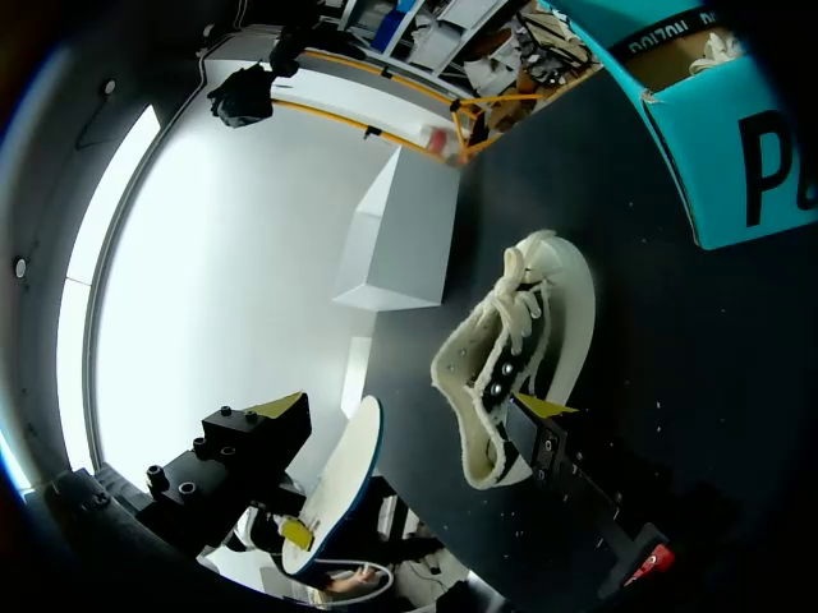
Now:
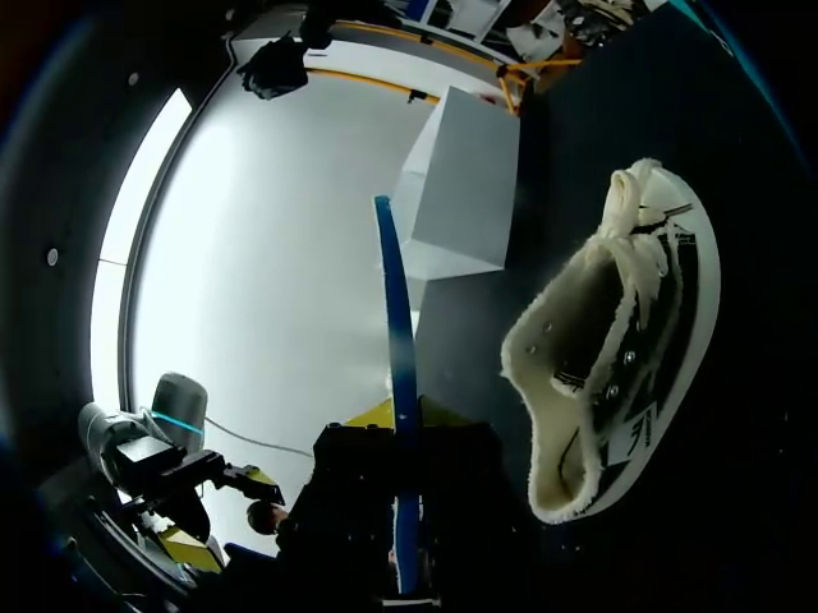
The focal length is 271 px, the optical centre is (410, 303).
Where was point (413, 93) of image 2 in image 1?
[369, 130]
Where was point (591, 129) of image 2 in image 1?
[514, 192]
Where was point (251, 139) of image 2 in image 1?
[214, 166]
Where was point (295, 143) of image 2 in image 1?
[256, 173]
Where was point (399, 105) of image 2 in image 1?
[355, 141]
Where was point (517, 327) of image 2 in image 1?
[440, 353]
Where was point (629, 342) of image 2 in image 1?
[505, 360]
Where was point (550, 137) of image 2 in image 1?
[482, 195]
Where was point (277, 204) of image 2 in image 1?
[237, 234]
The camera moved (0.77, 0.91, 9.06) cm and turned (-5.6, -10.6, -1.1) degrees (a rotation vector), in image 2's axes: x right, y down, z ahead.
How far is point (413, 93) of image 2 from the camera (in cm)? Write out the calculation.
Match in image 1: (369, 130)
Lens distortion: too large to triangulate
Depth ≈ 104.7 cm
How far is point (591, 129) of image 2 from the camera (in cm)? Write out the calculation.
Match in image 1: (514, 192)
Lens distortion: too large to triangulate
Depth ≈ 21.1 cm
